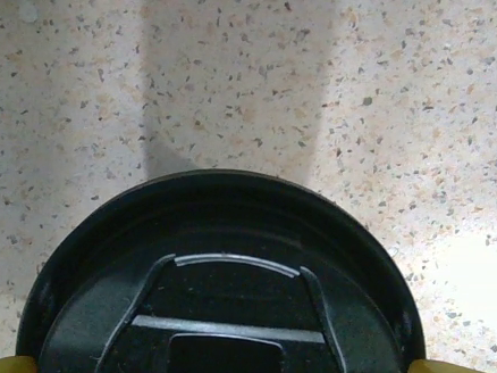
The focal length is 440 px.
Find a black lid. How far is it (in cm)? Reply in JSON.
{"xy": [220, 329], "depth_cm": 8.3}
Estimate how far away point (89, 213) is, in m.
0.18
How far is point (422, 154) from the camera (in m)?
0.18
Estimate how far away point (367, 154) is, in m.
0.18
